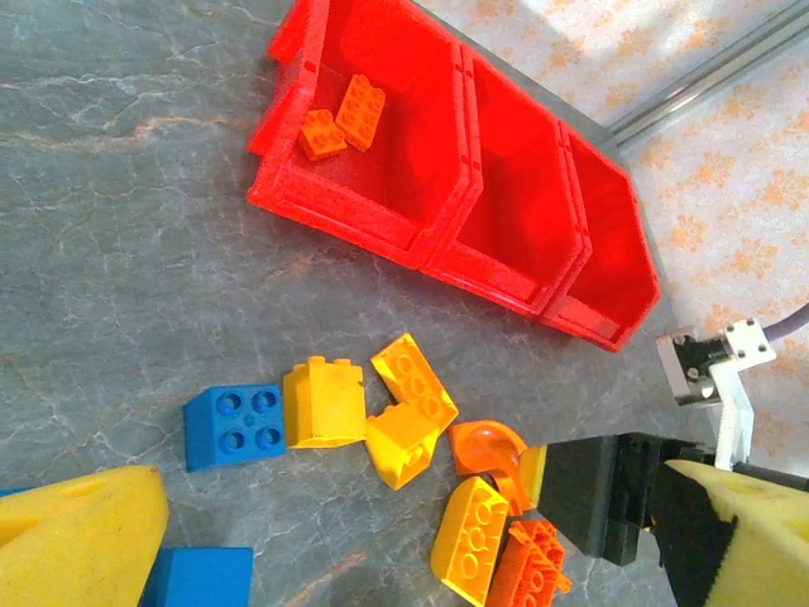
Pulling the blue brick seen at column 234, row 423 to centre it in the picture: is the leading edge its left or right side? Right.
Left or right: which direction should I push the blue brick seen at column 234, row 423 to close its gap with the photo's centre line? Right.
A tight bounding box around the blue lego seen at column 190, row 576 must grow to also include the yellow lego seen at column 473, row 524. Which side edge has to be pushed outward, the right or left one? Right.
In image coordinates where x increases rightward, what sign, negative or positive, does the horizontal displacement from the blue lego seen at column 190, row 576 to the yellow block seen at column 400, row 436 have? Positive.
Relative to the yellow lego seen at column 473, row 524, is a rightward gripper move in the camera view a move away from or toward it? Toward.
